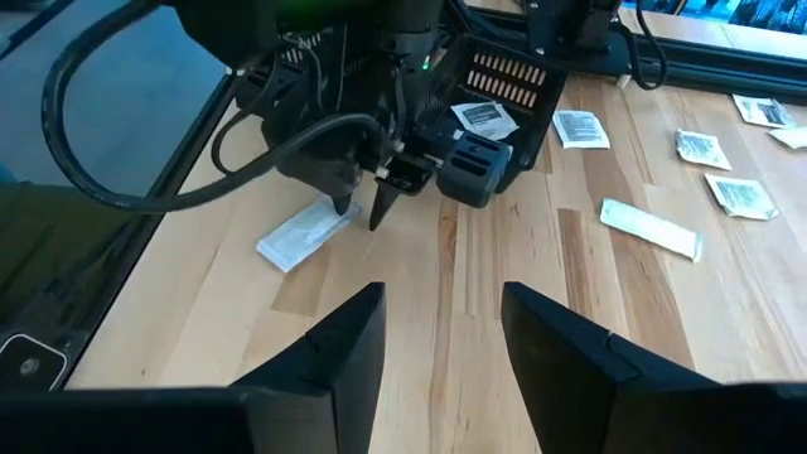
### Which way should the camera turn, left or right, for the white printed packet @ 740,194 to leave the frame before whatever is at the centre of the current view does?
left

### Were the white strip wrapper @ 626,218 exchanged with an item placed at the very middle of the picture, in which direction, left or right, would the item be carried?
right

### Coming at the white strip wrapper from the side nearest the gripper: is that from the left or right in the image?
left

